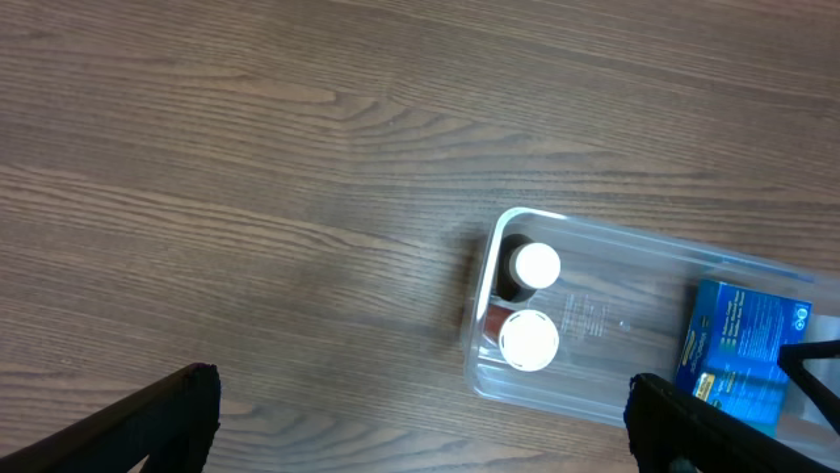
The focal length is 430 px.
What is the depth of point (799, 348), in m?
0.271
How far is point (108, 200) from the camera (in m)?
0.365
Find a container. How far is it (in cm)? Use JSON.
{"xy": [617, 304], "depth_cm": 39.4}
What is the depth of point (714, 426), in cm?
6.9
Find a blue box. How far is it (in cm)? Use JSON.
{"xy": [748, 321], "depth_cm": 35.3}
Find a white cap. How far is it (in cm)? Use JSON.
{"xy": [529, 339], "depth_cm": 24.0}
